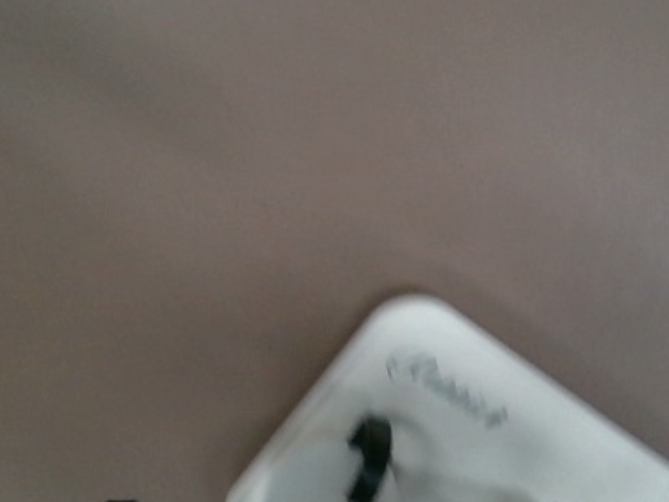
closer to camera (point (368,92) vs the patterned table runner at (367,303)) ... not in frame
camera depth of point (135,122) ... 0.402 metres
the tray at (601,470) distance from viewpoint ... 0.454 metres
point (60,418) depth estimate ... 0.456 metres
